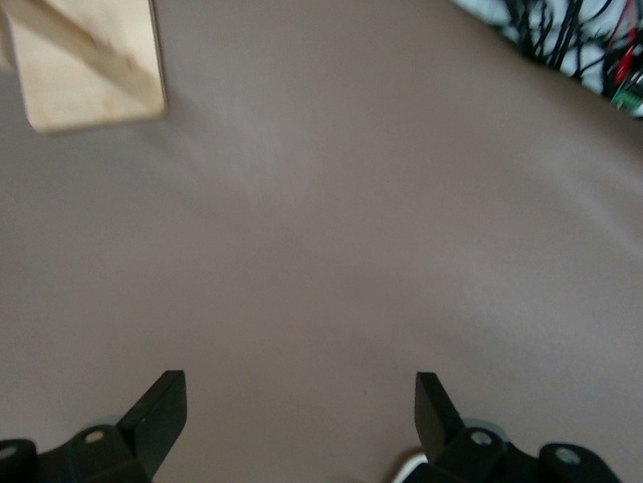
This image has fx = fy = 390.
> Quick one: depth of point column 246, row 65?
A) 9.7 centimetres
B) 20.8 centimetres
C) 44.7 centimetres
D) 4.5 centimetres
C
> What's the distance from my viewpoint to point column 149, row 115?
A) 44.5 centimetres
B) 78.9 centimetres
A
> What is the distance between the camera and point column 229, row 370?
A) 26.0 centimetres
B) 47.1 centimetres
B
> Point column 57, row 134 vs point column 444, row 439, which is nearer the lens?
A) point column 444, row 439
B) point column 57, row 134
A
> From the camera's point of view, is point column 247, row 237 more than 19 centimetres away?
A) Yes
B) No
A
